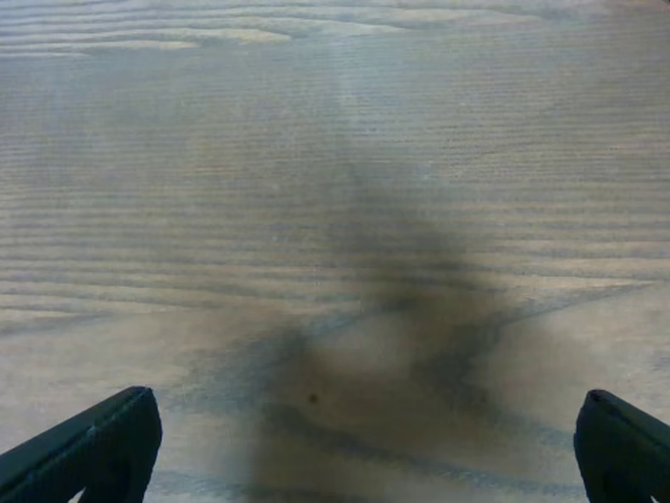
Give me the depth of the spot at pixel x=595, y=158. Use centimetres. 22.6
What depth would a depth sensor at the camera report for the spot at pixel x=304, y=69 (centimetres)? 27.7
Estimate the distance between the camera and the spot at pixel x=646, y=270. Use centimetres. 19.8
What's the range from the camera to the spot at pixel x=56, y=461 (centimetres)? 6.9
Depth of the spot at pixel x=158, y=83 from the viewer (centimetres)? 28.5
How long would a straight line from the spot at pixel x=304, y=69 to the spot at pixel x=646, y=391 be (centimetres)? 24.5
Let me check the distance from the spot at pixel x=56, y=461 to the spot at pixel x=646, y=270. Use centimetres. 22.6
